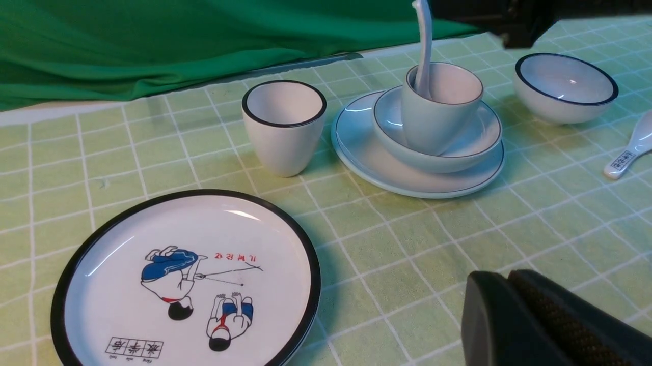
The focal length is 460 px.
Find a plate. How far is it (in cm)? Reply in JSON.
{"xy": [189, 286], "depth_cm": 35.4}
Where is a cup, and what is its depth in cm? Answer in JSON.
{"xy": [283, 103], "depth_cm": 44.3}
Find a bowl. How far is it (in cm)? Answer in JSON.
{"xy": [567, 90], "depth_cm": 55.1}
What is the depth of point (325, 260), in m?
0.39
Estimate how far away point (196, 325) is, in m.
0.33
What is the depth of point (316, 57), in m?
0.61
